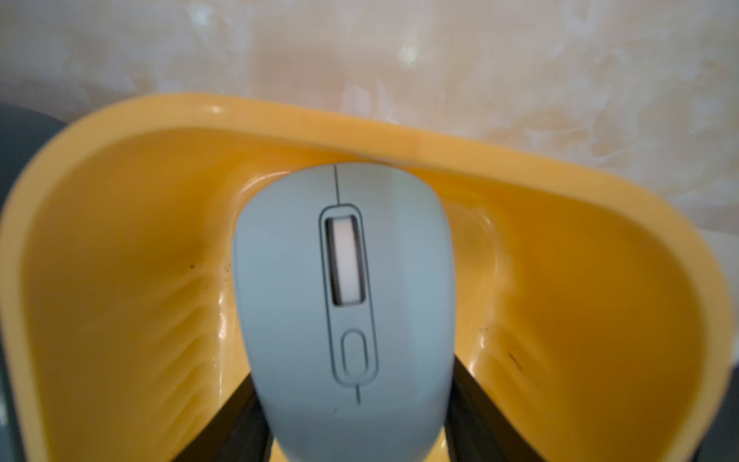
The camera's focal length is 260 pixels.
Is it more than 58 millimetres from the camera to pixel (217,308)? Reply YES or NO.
YES.

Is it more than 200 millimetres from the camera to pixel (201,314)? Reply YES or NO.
NO.

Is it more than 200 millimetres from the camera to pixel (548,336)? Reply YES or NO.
NO.

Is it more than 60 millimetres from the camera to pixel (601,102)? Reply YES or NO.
YES.

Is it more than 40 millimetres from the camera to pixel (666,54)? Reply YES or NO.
YES.

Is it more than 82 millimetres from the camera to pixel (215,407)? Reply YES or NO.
YES.

